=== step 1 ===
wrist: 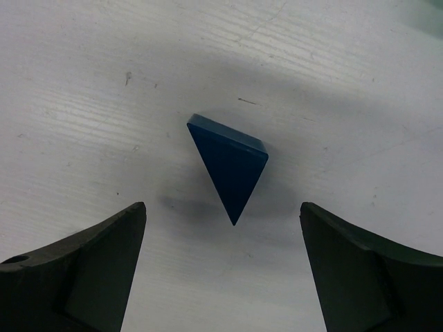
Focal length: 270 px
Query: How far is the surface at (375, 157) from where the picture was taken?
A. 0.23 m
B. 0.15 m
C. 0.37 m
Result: B.
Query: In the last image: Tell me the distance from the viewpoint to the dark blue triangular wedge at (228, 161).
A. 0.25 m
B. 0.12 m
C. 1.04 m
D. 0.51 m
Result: B.
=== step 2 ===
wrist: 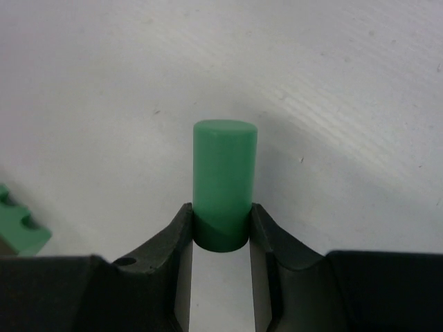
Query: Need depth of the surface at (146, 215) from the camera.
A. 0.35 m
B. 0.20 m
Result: B.
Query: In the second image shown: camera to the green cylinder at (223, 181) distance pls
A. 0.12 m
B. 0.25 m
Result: A.
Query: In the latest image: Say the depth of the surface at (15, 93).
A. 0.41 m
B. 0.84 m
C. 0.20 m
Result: C.
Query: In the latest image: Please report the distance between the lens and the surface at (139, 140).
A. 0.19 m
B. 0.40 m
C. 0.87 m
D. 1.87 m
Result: A.
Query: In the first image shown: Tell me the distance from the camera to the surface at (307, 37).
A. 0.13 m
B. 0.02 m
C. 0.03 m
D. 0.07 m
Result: A.
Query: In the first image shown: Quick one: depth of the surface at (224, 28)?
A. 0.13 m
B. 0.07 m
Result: A.
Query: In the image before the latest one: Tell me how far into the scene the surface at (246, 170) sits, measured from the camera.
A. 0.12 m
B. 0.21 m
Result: A.
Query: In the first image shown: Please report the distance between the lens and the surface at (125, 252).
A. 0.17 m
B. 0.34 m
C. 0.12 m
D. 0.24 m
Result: C.
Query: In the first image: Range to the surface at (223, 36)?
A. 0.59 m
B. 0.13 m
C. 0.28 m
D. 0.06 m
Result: B.
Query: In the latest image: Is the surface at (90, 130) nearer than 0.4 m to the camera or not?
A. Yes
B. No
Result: A.
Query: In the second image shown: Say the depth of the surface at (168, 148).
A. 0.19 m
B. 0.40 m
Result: A.
